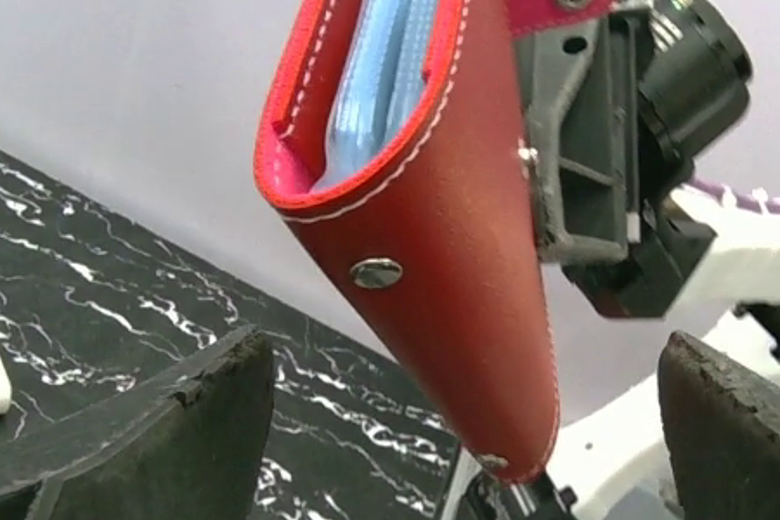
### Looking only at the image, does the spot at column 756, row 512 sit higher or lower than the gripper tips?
lower

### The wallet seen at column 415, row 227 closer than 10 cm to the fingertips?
yes

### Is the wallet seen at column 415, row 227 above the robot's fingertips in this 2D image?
yes

